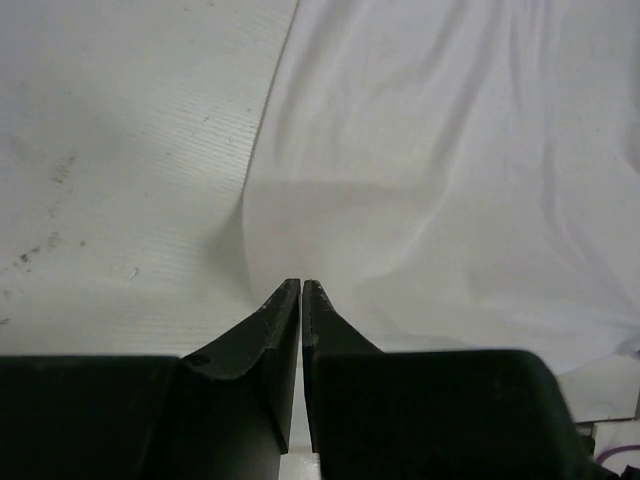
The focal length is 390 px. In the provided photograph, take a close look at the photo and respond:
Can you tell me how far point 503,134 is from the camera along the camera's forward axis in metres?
0.38

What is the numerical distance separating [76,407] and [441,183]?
0.34 meters

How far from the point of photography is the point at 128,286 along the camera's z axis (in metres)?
0.22

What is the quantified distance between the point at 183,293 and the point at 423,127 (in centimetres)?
23.1

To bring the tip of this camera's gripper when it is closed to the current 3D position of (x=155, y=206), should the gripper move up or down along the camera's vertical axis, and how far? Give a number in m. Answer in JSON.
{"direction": "up", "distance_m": 0.039}

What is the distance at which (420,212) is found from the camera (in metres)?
0.33

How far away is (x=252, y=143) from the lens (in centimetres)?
25.2

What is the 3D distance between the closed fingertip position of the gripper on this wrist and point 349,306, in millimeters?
161

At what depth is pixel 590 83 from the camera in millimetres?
451

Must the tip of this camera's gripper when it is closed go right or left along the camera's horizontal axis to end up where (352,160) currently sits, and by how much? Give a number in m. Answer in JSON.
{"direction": "right", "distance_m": 0.035}

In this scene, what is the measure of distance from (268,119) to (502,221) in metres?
0.27

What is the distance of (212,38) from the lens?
23.3 cm

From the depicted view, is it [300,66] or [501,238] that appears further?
[501,238]

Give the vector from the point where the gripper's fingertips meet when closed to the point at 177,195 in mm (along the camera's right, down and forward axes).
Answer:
(-76, -46, 82)

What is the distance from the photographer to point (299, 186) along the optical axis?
0.892ft

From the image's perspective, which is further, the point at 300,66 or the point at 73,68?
the point at 300,66

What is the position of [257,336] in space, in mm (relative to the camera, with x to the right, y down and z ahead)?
(-13, 21, 89)

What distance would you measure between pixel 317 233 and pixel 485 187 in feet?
0.63

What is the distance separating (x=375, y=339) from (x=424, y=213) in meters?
0.12

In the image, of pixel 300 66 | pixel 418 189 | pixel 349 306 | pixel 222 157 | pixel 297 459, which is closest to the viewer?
pixel 297 459

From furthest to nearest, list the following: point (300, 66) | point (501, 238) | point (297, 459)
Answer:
point (501, 238), point (300, 66), point (297, 459)

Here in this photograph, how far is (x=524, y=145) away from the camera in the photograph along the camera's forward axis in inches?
15.66

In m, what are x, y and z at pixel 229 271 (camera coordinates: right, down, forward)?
(-0.054, 0.017, 0.252)

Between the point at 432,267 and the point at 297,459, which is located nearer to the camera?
the point at 297,459

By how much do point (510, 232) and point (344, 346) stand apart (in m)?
0.38

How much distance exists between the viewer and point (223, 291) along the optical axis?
25.2 centimetres

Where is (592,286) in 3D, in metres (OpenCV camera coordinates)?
(0.363, 0.053, 0.499)
